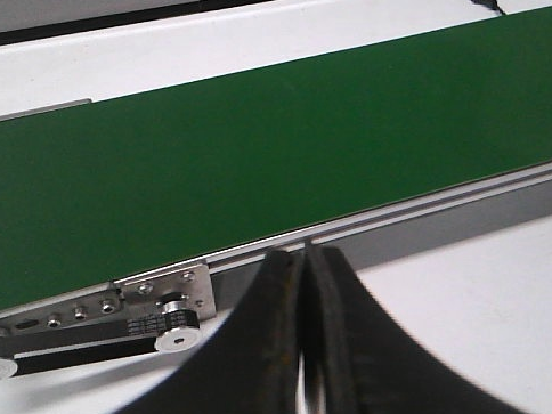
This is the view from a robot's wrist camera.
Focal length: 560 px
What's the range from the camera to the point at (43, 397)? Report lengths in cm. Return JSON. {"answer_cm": 35.8}
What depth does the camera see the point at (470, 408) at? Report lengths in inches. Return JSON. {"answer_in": 2.6}
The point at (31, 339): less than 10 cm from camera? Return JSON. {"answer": false}
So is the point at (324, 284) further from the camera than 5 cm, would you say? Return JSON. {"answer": true}
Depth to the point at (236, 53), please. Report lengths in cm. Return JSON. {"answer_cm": 53.8}
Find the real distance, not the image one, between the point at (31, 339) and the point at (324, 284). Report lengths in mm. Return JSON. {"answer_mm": 256}
